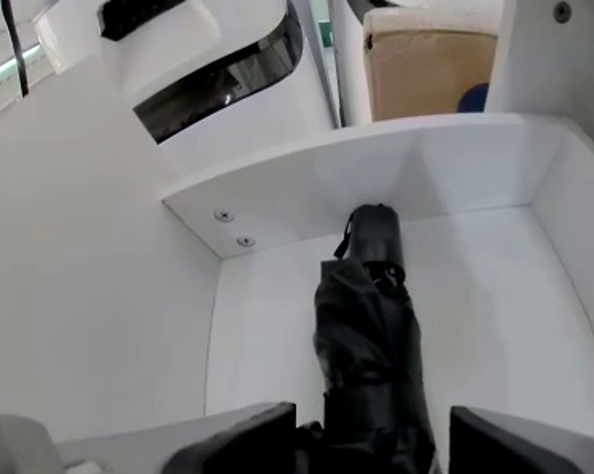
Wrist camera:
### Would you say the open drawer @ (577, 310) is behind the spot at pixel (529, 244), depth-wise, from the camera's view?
No.

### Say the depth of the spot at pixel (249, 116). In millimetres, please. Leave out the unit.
498

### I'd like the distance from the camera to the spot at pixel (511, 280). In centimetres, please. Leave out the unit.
12.1

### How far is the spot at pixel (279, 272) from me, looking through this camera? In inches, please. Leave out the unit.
7.8

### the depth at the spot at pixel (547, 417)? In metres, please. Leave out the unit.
0.064

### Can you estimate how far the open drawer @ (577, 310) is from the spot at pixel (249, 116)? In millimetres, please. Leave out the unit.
579

